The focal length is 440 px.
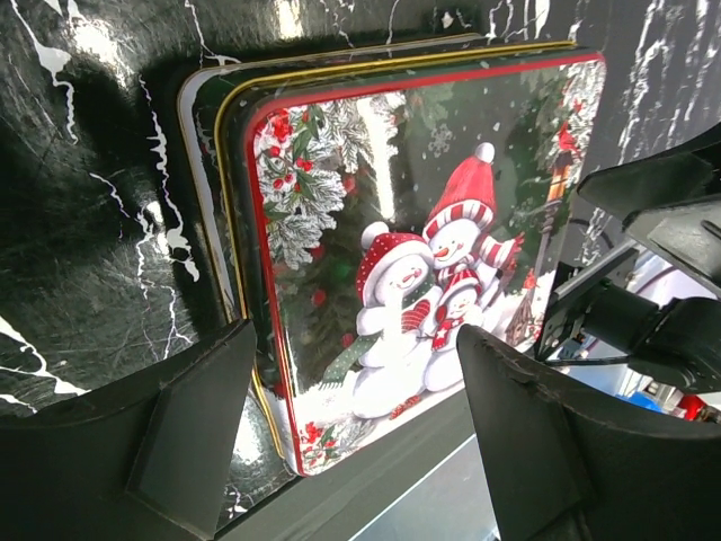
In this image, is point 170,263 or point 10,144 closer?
point 10,144

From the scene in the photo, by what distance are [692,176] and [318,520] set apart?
0.349 metres

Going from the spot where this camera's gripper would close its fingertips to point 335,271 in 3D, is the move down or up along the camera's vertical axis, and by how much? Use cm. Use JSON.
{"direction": "up", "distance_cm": 2.0}

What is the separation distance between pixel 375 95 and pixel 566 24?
0.217 metres

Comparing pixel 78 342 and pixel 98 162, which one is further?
pixel 78 342

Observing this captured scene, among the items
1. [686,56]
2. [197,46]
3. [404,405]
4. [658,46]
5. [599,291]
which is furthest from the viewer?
[599,291]

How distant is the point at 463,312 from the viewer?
0.683 ft

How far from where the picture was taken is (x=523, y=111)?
0.169m

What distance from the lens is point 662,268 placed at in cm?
62.8

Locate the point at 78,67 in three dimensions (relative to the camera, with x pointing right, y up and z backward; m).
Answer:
(-0.087, 0.064, -0.134)

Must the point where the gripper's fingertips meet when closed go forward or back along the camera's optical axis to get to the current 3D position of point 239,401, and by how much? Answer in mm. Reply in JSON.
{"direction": "back", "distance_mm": 18}

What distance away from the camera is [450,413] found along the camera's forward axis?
0.405 meters

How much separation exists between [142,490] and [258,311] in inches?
3.12

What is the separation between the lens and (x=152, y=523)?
0.079 meters

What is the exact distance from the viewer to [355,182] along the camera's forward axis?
140mm

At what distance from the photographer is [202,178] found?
150 millimetres

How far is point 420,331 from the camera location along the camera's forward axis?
0.640ft

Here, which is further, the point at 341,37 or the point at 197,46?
the point at 341,37

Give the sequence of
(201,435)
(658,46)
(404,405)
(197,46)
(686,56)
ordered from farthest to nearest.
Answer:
(686,56) > (658,46) > (404,405) > (197,46) > (201,435)

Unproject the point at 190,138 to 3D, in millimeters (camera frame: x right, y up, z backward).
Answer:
(-57, 46, -146)

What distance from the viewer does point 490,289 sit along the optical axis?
213 mm

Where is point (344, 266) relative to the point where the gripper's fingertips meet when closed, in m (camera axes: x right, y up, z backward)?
(-0.004, 0.022, -0.004)

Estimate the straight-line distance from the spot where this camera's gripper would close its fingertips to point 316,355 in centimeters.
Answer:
2.5

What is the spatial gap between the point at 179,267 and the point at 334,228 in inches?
3.08

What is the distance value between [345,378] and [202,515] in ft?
0.279

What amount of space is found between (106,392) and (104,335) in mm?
105

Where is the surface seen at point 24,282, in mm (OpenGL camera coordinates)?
(-116, -3, -149)
